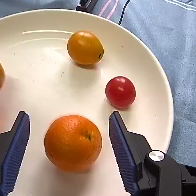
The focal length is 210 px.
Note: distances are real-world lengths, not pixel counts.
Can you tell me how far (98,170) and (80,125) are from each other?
0.052m

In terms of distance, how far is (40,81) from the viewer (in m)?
0.220

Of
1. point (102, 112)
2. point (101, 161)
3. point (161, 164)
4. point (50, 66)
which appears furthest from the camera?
point (50, 66)

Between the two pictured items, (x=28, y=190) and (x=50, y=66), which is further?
(x=50, y=66)

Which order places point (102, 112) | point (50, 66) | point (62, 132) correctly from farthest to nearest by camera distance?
point (50, 66) → point (102, 112) → point (62, 132)

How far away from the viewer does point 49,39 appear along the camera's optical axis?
0.251 meters

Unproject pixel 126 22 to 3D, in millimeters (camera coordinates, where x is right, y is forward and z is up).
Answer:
(45, 296, 113)

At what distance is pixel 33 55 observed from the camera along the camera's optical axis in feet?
0.787

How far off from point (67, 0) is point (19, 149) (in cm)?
30.5

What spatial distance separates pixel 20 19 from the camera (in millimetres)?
244

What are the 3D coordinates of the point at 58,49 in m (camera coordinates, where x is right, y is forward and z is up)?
(-0.049, 0.246, 0.060)

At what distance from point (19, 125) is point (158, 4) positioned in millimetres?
328

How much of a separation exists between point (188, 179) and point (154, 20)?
281mm

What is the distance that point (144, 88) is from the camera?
8.17 inches

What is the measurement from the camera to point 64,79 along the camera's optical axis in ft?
0.734

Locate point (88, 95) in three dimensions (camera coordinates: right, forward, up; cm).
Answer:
(-1.0, 21.4, 0.3)

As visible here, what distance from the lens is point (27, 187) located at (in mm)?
156

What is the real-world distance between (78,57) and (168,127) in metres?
0.119

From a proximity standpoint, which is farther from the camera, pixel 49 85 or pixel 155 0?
pixel 155 0

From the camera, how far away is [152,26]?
29.4cm

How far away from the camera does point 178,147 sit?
0.191 metres

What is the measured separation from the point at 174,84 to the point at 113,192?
0.146 meters

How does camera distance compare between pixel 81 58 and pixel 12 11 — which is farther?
pixel 12 11
